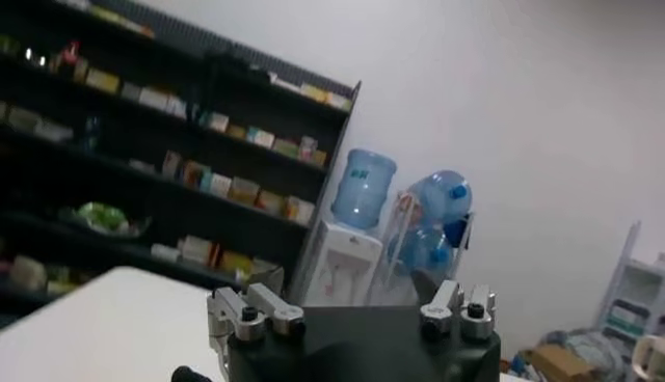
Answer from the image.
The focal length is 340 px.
> What's the depth to the spot at pixel column 394, row 50, in meters? Round it.
2.0 meters
> Need depth of the spot at pixel column 200, row 258 from the camera. Measure in meters. Round it.
1.8 meters
> Straight-line distance, the spot at pixel column 450, row 58 to the spot at pixel column 125, row 103, in meters? Round it.
1.8 meters
> From this vantage point, how far off is the spot at pixel column 433, row 167, in meters? Round it.
2.1 meters
> How much distance separates the camera from the spot at pixel column 450, row 58, in meters? Round it.
2.0 meters
